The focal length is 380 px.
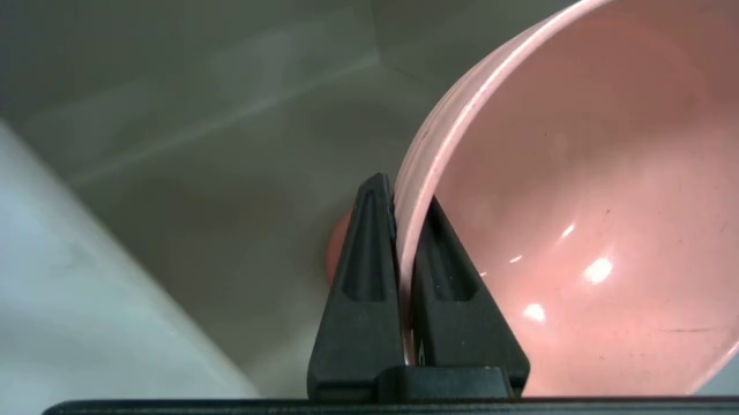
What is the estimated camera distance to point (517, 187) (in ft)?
0.524

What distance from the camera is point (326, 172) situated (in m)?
0.439

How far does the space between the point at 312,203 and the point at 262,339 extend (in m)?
0.166

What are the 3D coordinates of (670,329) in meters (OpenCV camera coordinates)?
(0.119, 0.045, 0.153)

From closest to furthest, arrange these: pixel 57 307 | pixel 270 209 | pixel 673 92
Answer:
1. pixel 57 307
2. pixel 673 92
3. pixel 270 209

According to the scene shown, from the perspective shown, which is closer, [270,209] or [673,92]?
[673,92]

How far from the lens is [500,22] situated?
16.29 inches

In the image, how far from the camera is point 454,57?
1.638ft

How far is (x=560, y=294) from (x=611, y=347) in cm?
2.7

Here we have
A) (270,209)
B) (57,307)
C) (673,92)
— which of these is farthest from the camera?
(270,209)

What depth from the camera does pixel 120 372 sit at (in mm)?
127

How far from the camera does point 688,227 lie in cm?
15.5

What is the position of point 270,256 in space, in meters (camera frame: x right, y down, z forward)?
(-0.108, 0.044, 0.407)

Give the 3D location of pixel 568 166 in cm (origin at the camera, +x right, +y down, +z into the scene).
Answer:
(8.3, -2.1, 16.1)

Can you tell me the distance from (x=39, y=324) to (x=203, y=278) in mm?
307

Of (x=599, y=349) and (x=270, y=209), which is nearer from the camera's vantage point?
(x=599, y=349)

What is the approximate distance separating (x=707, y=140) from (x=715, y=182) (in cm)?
1.7

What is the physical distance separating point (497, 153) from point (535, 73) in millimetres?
33

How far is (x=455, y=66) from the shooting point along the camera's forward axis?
50.7cm

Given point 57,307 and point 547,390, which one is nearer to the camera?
point 57,307

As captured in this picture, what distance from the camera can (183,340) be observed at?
0.454ft

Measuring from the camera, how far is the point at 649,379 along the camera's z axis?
0.482 feet

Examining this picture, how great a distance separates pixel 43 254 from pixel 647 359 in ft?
0.670
